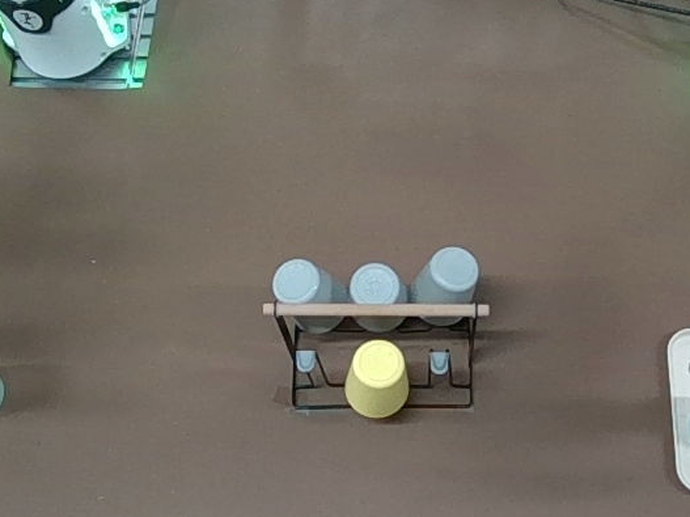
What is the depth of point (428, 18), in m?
1.296
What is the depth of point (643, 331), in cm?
113.9
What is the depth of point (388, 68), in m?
1.266
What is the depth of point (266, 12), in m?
1.309
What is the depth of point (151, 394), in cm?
111.2
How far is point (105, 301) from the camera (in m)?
1.154
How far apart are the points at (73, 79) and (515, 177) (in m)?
0.673
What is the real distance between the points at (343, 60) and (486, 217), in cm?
33.0
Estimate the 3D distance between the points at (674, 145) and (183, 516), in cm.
85.2
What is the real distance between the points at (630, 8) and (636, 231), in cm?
38.3
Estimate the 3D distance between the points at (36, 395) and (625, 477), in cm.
76.5
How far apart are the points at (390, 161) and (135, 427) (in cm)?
51.1
